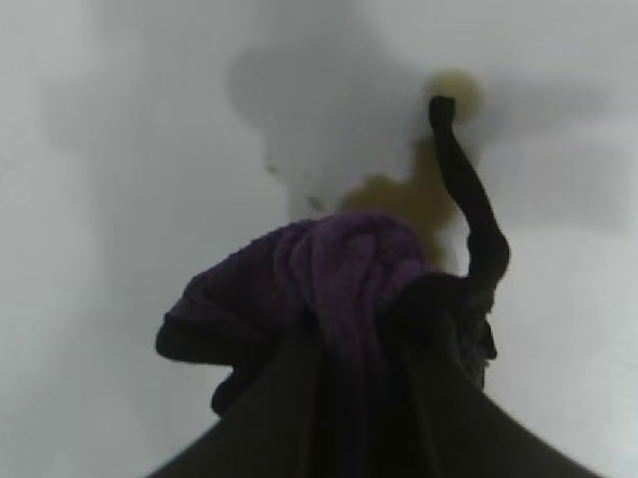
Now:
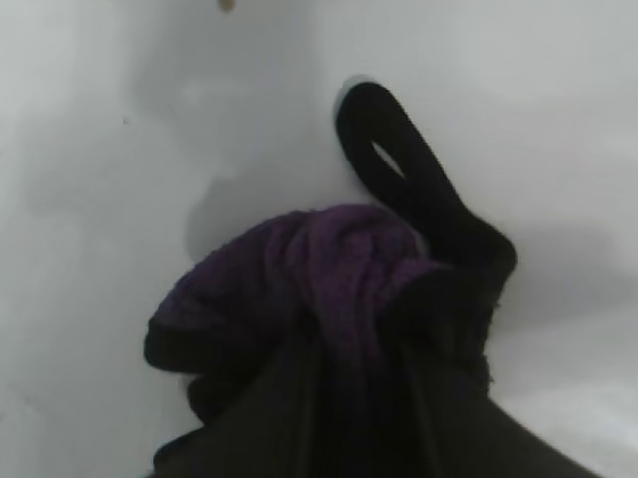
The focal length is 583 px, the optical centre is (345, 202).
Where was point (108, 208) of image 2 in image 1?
[41, 8]
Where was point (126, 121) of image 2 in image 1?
out of view
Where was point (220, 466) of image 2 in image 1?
on the gripper
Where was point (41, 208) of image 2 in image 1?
out of view
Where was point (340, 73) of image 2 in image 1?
out of view
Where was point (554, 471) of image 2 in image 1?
on the gripper
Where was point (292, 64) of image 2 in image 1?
out of view
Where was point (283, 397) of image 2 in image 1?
on the gripper
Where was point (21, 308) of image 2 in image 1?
out of view
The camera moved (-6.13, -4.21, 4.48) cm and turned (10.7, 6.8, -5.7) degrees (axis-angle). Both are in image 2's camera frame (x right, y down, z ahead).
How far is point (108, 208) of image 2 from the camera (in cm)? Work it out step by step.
Match in image 1: (41, 8)
Lens distortion: small
Corrected for the turn = (41, 8) rotated by (-10.7, -6.8, 5.7) degrees = (-19, 81)
Shift in x = -19 - 108 = -127 px
Pixels from centre = -19 - 345 = -364 px
Depth = (focal length · move right - pixels from centre · move ahead) / shift = (583 · (-6.13) - (-364) · 4.48) / (-127) = (-3573.79 - (-1630.72)) / (-127) = -1943.07 / (-127) = 15.3 cm
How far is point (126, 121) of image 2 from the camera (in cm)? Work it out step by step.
Match in image 1: out of view, so can't triangulate
Depth ≈ 15.6 cm
